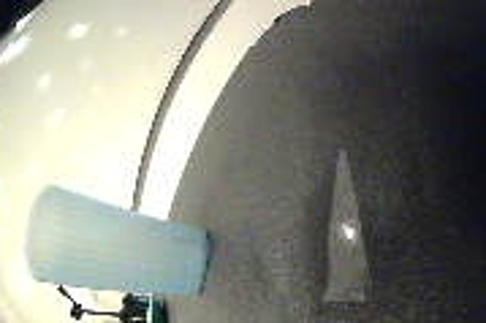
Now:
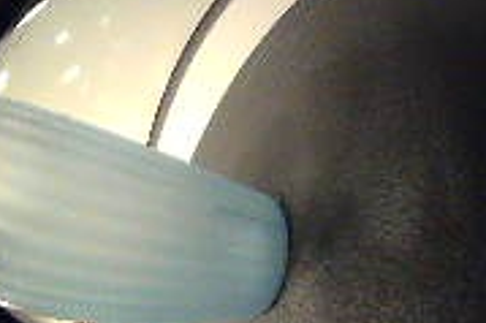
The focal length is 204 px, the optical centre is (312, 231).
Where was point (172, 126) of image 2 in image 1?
[154, 176]
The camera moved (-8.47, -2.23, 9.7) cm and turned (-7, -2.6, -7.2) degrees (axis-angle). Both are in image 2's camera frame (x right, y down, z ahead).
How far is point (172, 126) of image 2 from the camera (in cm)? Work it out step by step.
In image 1: (154, 176)
Lens distortion: too large to triangulate
Depth by eye ≈ 48.0 cm
